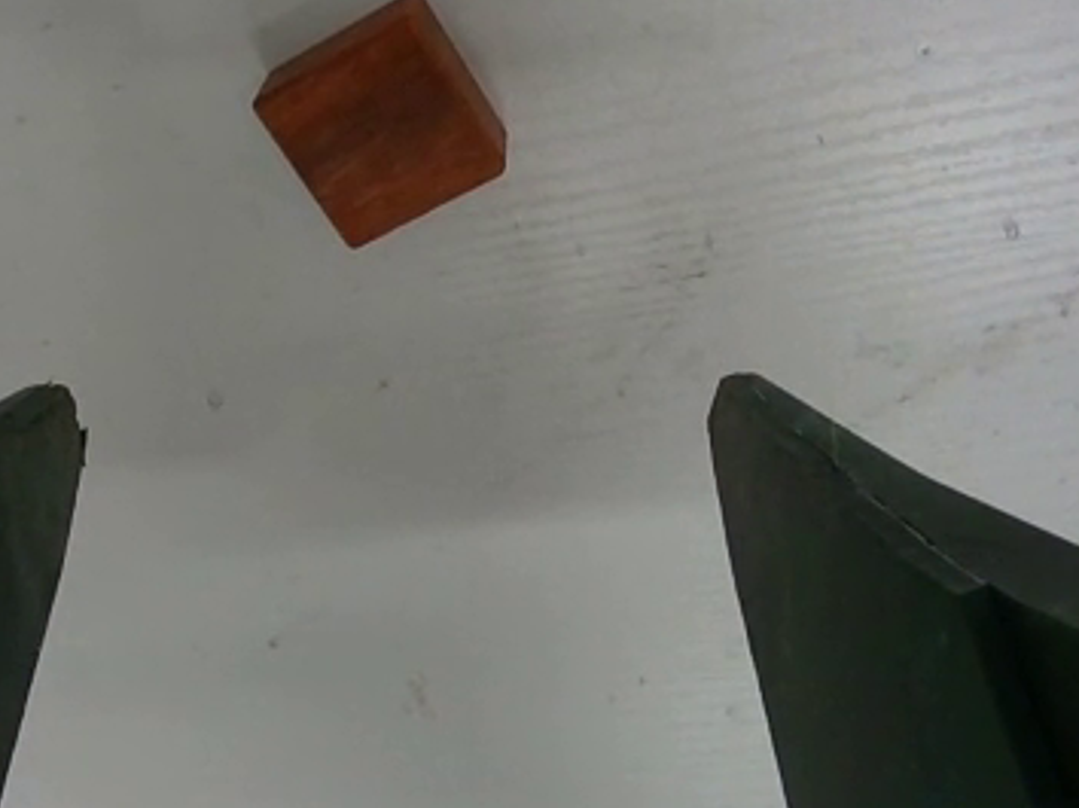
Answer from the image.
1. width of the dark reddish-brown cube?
3.1 cm
